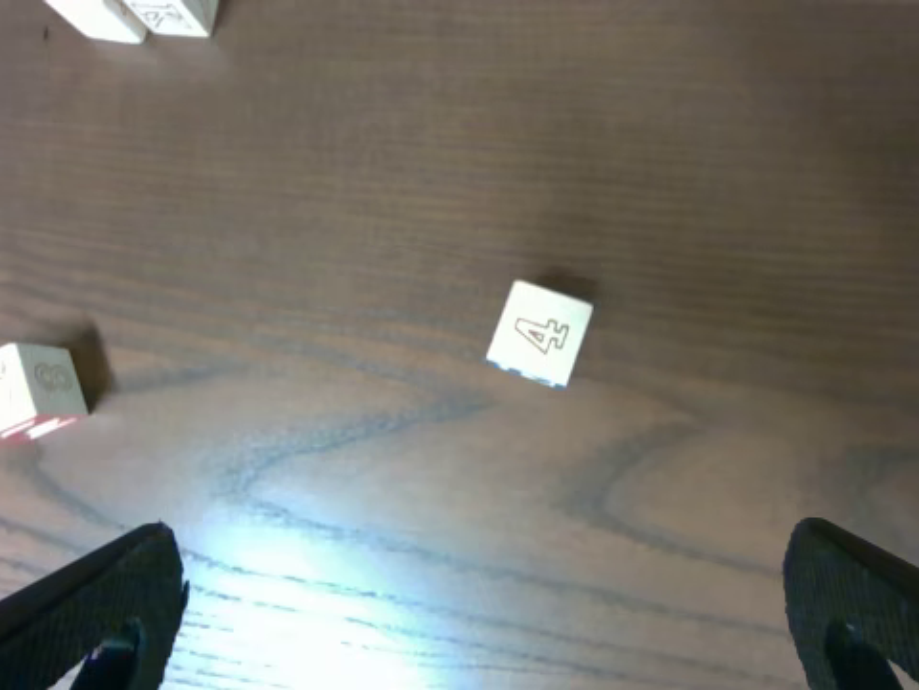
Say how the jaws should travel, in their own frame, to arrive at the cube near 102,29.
left 0.165 m / up 0.084 m / forward 0.232 m
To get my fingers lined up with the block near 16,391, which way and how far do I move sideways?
left 0.174 m
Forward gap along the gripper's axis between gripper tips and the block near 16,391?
0.131 m
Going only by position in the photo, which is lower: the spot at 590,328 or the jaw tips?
the jaw tips
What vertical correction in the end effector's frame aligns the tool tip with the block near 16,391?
down 0.043 m
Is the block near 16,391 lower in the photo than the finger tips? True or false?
false
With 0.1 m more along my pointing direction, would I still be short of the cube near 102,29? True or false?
true
